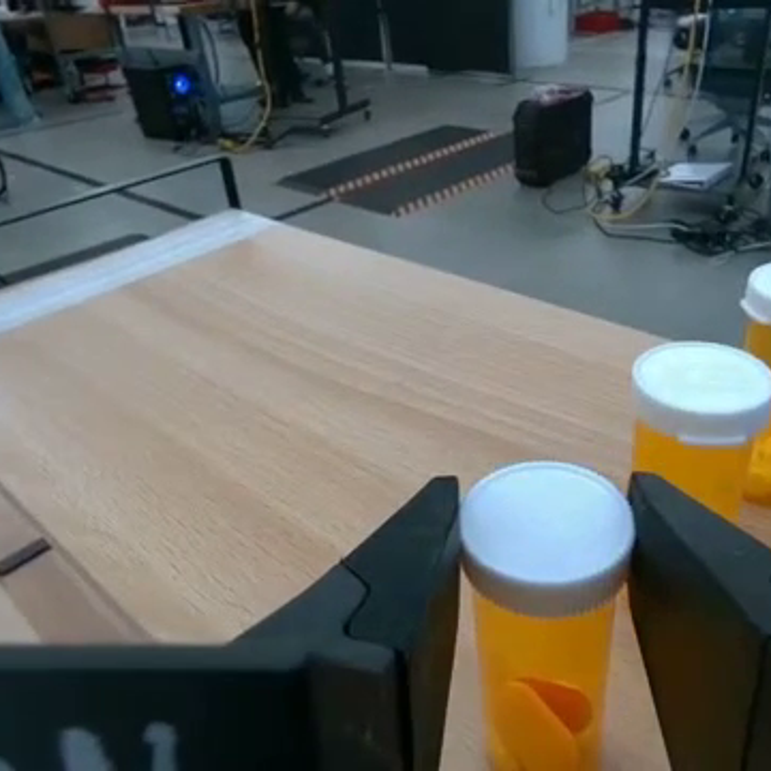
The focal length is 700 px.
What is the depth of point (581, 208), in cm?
307.2
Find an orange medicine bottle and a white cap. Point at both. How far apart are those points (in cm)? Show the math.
Orange medicine bottle: pixel (545, 600), depth ≈ 8.8 cm
White cap: pixel (547, 527), depth ≈ 9.5 cm
Gap across the image ≈ 0.8 cm
Depth gap = 9.5 - 8.8 = 0.7 cm
Straight-line distance = sqrt(gap across the image^2 + depth gap^2) = sqrt(0.8^2 + 0.7^2) = 1.1 cm
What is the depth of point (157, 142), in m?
4.482
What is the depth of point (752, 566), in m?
0.074
